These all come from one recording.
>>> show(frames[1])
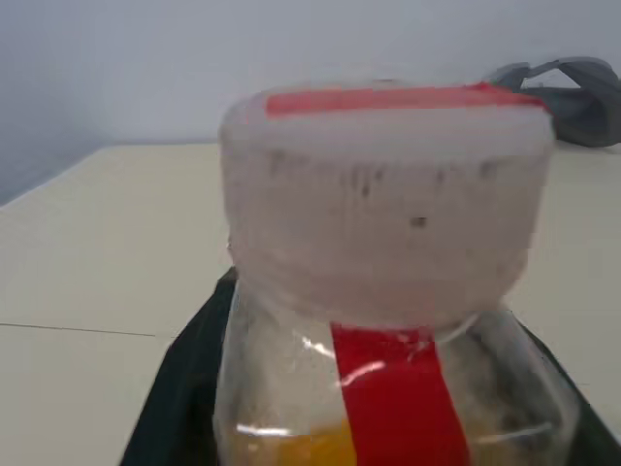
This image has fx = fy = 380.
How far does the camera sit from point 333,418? about 2.9in
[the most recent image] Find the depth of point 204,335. about 2.6in
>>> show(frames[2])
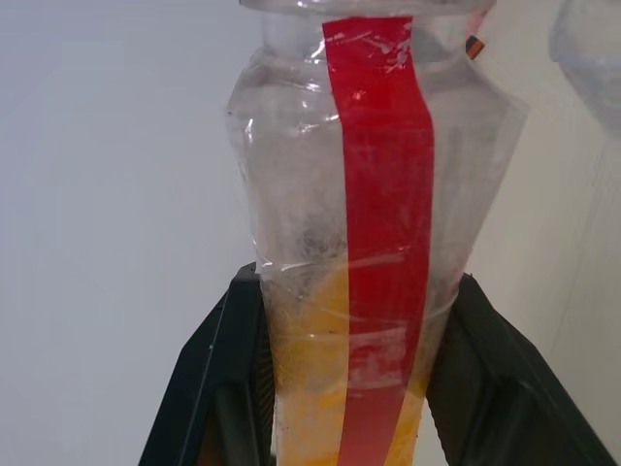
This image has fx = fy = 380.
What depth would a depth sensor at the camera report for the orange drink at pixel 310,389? about 3.0in
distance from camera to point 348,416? about 2.9in
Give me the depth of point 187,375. about 2.4in
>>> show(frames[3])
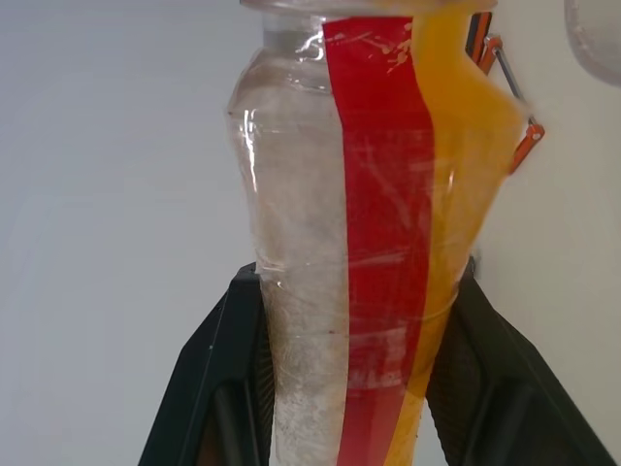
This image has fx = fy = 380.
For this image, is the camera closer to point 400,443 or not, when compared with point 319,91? no
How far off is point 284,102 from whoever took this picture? about 2.4in
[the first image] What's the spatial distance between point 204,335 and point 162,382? about 0.4in
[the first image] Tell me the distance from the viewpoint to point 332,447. about 2.6in
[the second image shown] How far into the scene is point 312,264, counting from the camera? about 2.5in
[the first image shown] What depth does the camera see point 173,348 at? about 2.8in
